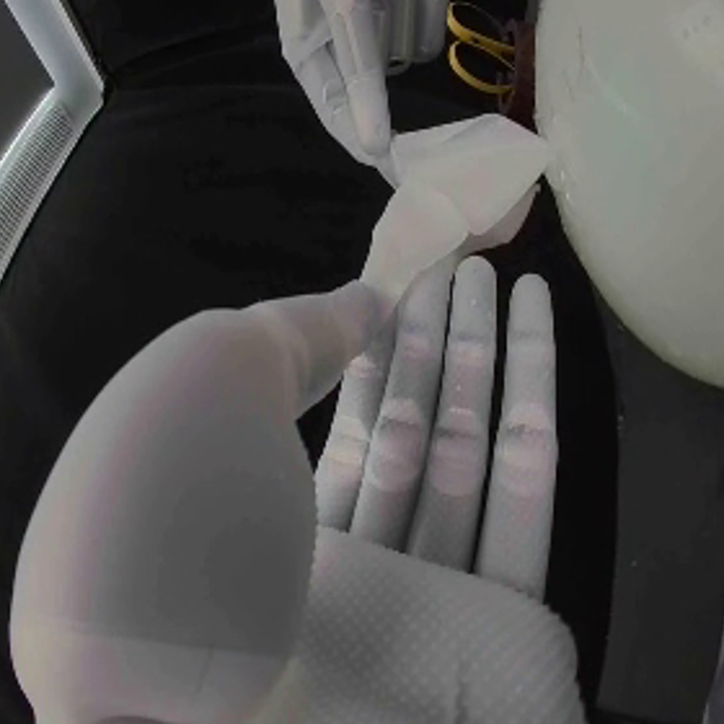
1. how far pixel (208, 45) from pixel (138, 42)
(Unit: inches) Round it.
Around 13 in, point to point.
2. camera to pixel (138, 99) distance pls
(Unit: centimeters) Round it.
Roughly 105 cm from the viewpoint.
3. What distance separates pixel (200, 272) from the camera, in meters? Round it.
Close to 0.76 m.
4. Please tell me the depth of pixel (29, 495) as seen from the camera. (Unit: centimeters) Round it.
Around 59 cm.
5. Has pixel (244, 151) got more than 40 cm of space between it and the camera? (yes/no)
yes
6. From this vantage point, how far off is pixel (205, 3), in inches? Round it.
About 35 in.
